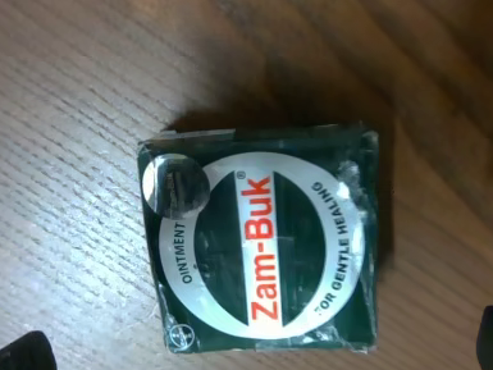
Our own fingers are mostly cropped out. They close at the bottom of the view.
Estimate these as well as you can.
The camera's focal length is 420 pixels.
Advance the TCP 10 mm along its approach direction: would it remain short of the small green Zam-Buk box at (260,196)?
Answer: Yes
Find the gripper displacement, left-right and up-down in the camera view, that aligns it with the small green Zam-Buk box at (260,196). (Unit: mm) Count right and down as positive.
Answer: [2, -28]
